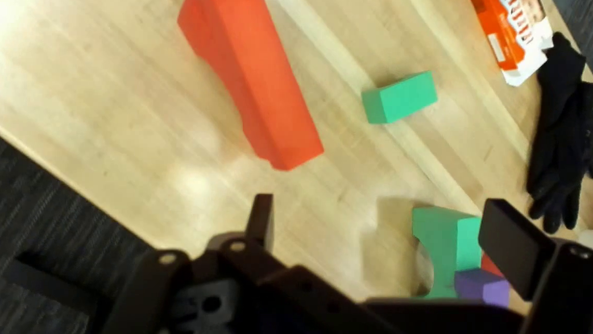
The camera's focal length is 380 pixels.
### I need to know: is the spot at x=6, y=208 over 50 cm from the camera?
Yep.

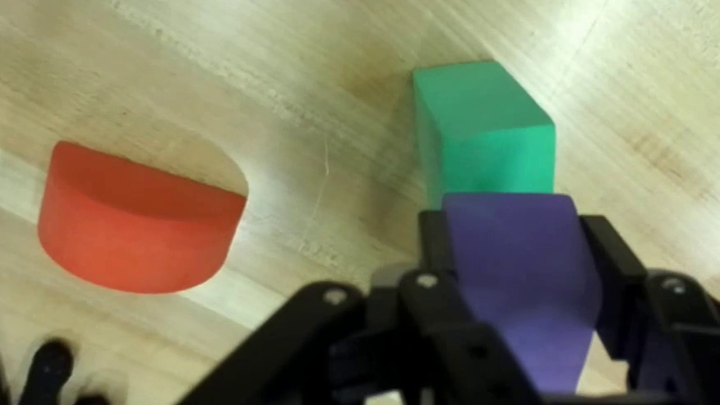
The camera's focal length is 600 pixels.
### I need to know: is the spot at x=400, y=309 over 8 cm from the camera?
Yep.

